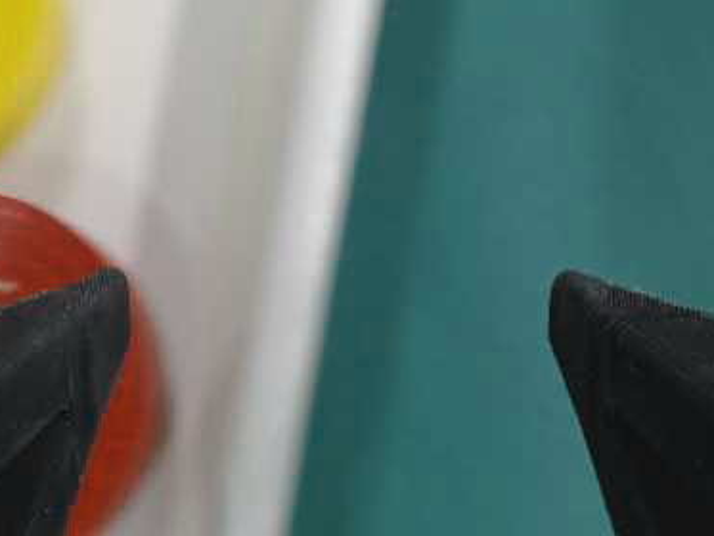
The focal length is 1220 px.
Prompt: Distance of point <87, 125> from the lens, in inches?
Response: Roughly 9.5in from the viewpoint.

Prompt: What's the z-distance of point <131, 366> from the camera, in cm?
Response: Roughly 21.5cm.

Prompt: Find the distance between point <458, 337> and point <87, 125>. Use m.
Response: Around 0.085m.

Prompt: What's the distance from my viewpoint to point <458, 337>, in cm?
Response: I'd say 23.4cm.

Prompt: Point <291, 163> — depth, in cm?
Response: Estimated at 20.1cm.

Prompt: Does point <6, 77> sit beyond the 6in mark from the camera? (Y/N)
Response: Y

